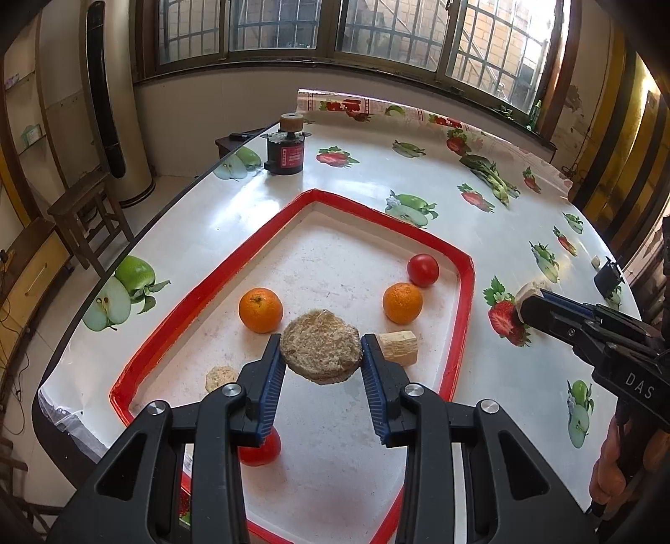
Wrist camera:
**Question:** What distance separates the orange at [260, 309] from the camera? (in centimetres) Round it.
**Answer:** 19 centimetres

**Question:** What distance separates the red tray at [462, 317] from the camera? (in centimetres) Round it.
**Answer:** 20 centimetres

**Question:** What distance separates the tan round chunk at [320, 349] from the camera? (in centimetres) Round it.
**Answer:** 10 centimetres

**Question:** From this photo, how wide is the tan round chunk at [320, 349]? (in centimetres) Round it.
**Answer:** 3 centimetres

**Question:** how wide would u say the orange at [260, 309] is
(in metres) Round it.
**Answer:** 0.03 metres

